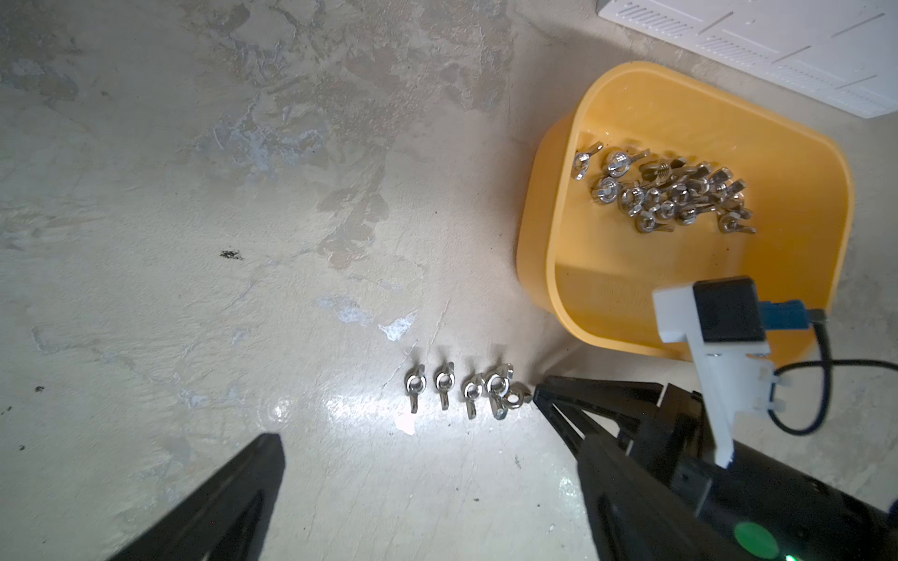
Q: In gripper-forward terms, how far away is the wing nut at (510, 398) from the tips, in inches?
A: Roughly 4.9 inches ahead of the tips.
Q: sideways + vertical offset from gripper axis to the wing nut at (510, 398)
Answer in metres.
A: Shift 0.062 metres right and 0.114 metres down.
